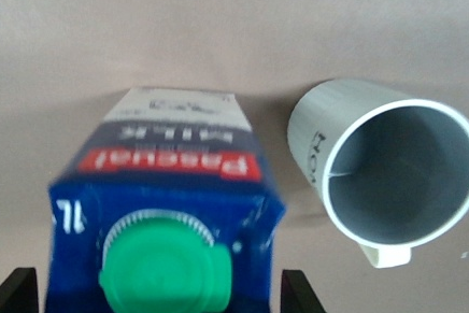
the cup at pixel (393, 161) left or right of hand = right
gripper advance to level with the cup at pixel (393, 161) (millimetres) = 121
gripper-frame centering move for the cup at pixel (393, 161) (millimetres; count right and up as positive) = (151, 35)
